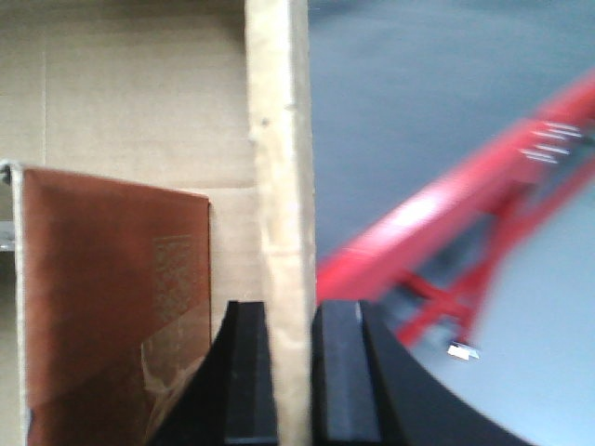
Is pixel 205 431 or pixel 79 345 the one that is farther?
pixel 79 345

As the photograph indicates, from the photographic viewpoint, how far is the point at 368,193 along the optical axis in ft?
2.114

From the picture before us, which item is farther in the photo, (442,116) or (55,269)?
(442,116)

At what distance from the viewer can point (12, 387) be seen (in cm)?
25.5

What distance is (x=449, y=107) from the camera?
2.558 feet

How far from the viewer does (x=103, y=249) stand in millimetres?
133

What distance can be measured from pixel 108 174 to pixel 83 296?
17.0cm

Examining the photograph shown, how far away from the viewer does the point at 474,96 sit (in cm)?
79.1

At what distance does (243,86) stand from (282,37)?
182 mm

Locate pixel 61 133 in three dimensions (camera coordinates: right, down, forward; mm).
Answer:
(-144, -46, 285)

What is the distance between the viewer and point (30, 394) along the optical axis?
109mm

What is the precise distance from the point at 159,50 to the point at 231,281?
0.142 m

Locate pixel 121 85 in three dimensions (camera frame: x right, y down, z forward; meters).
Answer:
(-0.105, -0.074, 0.277)

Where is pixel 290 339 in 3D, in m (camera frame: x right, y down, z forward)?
(-0.001, 0.027, 0.095)

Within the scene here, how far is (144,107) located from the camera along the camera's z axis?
0.276 metres

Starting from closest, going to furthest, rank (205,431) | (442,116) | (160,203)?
1. (205,431)
2. (160,203)
3. (442,116)

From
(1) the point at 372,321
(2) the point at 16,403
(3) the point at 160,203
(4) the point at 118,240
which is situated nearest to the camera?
(1) the point at 372,321

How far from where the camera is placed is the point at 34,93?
0.944 ft

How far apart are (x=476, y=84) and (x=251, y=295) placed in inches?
27.72

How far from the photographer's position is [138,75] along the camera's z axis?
276 mm

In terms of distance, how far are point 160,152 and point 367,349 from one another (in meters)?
0.216

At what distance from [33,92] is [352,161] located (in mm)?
481

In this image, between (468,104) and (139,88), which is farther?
(468,104)
